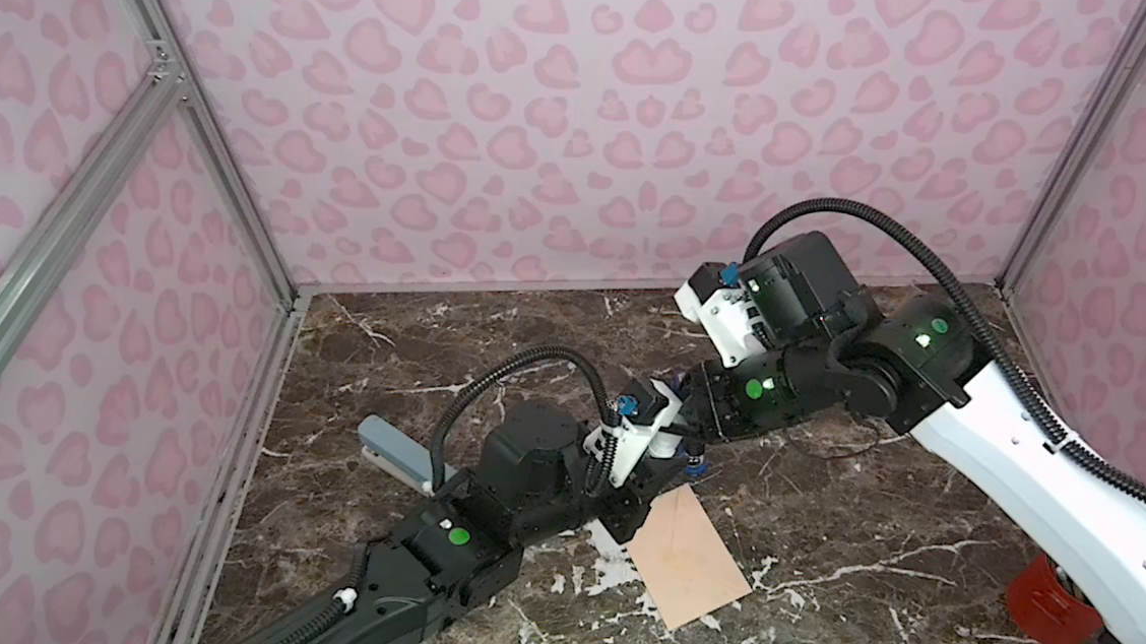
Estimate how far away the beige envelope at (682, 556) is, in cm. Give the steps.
Real span ~ 10.8 cm
Opposite edges: (642, 575), (721, 536)
Span in the image = sqrt((721 - 642)**2 + (575 - 536)**2) = 88 px
Focal length ~ 760 px
Depth = focal length * real span / span in the image = 760 * 10.8 / 88 = 93.3 cm
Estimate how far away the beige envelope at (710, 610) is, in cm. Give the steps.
Real span ~ 11.0 cm
Opposite edges: (667, 629), (752, 591)
Span in the image = sqrt((752 - 667)**2 + (629 - 591)**2) = 93 px
Depth = focal length * real span / span in the image = 760 * 11.0 / 93 = 89.9 cm
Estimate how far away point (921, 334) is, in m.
0.479
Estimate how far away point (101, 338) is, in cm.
85.6
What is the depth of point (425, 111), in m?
1.035
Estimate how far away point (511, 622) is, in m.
0.886
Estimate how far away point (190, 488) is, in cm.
102.7
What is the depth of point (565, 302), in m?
1.213
